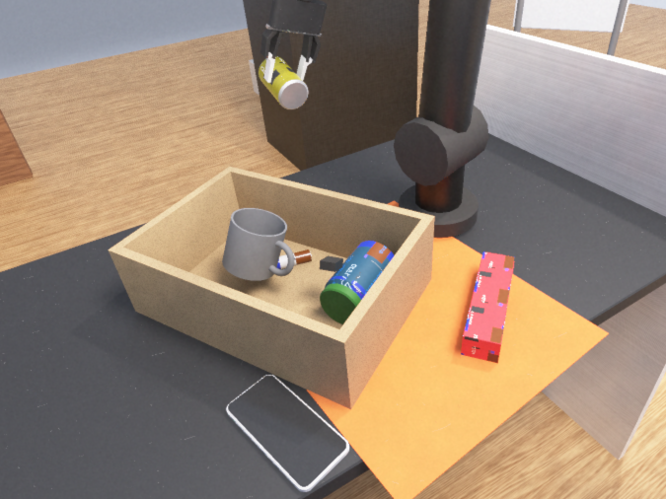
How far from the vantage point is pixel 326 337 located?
1.768 ft

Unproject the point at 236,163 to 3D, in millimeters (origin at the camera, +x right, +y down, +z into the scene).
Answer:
(-501, -448, 2553)

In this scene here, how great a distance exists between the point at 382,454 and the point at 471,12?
0.562 meters

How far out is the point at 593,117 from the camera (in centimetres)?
89.8

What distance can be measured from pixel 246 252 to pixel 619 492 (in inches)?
40.80

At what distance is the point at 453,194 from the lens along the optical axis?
83.1cm

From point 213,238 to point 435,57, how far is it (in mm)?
466

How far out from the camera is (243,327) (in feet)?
2.043

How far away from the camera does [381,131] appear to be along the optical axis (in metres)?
2.448

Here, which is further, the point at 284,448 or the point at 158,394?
the point at 158,394

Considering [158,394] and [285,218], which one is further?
[285,218]

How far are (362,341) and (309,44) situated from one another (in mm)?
674

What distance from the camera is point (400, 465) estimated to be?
541 millimetres

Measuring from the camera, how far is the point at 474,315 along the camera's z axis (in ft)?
2.143

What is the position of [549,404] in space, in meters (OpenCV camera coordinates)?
(0.576, 0.414, 1.314)

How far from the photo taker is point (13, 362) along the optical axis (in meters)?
0.710

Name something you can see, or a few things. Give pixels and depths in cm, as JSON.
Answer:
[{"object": "phone", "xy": [288, 432], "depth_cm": 57.7}, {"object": "can", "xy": [284, 85], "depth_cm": 97.7}, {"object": "box", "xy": [488, 308], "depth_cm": 66.1}, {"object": "mug", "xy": [256, 249], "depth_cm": 71.2}]
